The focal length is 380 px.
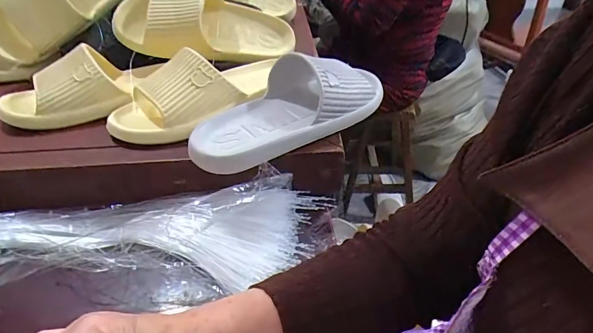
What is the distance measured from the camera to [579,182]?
174 mm

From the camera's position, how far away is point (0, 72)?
566 mm

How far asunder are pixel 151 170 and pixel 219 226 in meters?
0.10

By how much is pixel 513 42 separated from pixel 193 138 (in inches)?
75.04

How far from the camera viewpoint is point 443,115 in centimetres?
156.4

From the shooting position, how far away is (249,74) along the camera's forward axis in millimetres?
554

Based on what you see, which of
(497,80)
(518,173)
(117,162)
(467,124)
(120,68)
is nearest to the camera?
(518,173)

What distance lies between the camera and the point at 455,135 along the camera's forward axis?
1600 millimetres

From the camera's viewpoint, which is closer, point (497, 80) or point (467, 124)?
point (467, 124)

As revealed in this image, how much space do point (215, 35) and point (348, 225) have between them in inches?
36.25

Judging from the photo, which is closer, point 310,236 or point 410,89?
point 310,236

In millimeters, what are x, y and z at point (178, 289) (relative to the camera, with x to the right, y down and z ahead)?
(-115, 120, 366)

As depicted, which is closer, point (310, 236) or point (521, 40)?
point (310, 236)

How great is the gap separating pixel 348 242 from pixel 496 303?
13.0cm

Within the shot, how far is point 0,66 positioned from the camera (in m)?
0.56

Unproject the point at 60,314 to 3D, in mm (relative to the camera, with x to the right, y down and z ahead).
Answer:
(-225, 141, 358)

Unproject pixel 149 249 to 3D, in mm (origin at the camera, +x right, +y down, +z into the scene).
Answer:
(-154, 87, 394)

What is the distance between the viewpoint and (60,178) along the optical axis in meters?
0.41

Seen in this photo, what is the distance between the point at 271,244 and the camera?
1.261 feet

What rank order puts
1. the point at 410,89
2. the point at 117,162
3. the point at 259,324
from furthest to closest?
the point at 410,89, the point at 117,162, the point at 259,324

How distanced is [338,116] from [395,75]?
2.437ft

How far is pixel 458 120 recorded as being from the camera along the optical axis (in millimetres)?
1593

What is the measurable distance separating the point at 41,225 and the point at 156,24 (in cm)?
28.7
